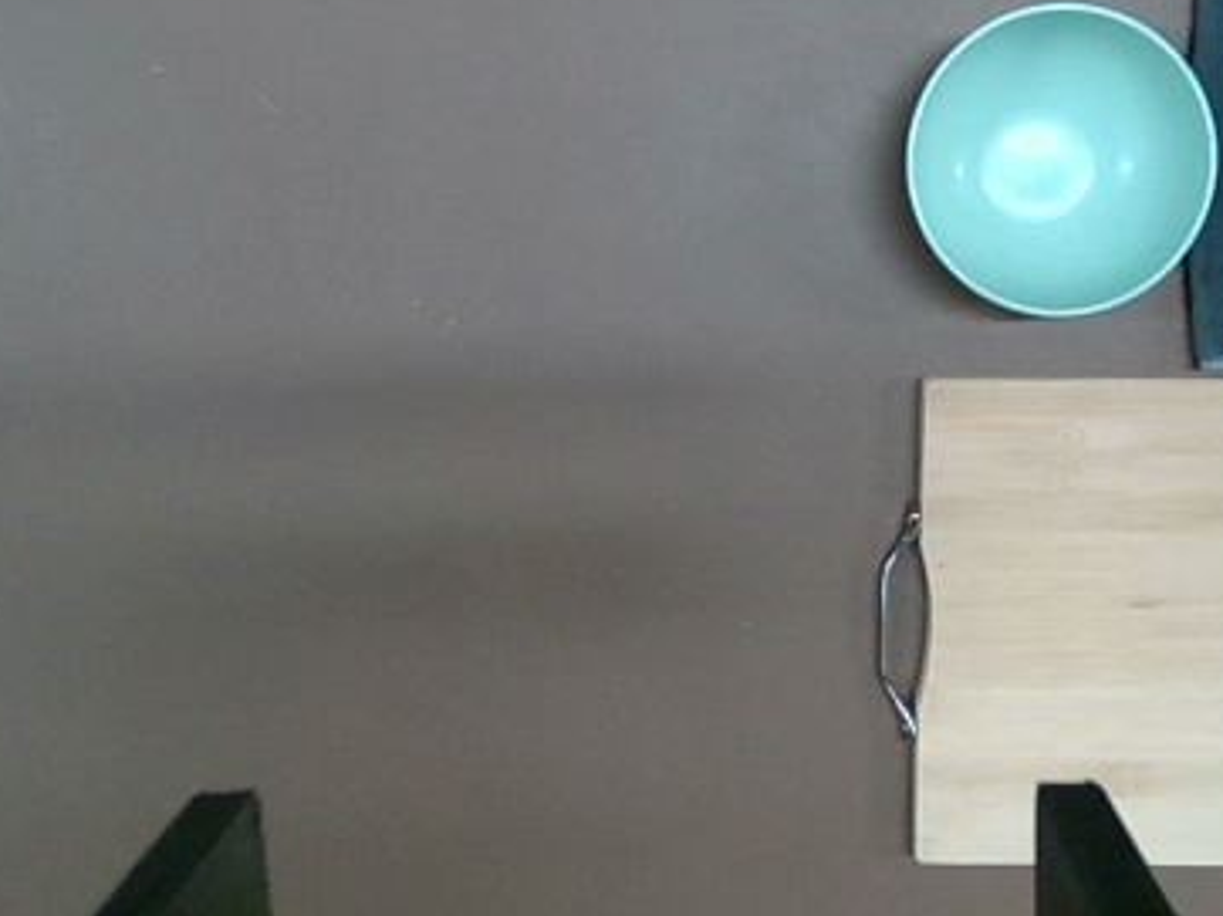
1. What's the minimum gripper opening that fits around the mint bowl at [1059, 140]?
My estimate is 133 mm.
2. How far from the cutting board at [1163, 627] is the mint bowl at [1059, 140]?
approx 235 mm
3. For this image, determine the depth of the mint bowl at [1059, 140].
It's roughly 599 mm from the lens.
